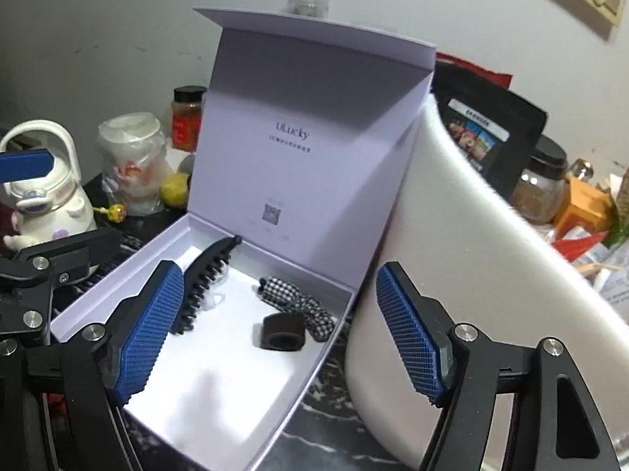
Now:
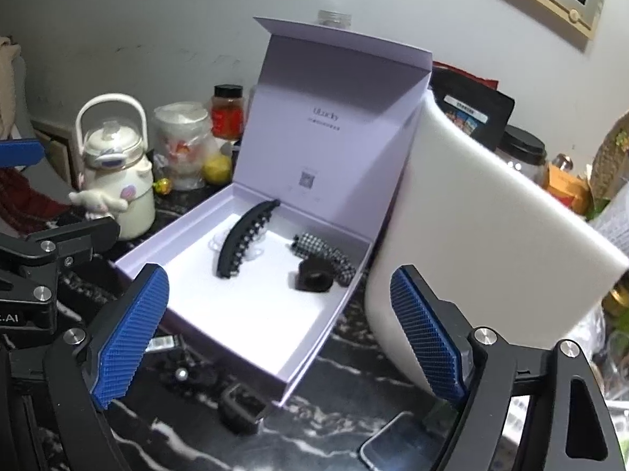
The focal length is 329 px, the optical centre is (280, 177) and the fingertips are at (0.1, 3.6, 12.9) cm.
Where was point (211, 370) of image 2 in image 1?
[154, 456]
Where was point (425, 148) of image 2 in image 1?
[420, 178]
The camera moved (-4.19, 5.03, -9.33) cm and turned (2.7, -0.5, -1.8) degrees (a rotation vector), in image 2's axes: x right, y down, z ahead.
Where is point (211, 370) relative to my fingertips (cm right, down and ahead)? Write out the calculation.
Match in image 1: (154, 456)
Lens distortion: too large to triangulate
Depth ≈ 25.2 cm
Right of the camera ≈ -6.1 cm
Down from the camera ≈ 17.3 cm
Offset = (right, down, depth) − fingertips = (-6.1, 17.3, 25.2) − (0.1, 3.6, 12.9) = (-6.2, 13.7, 12.3) cm
Would closing now pinch that exact spot? no
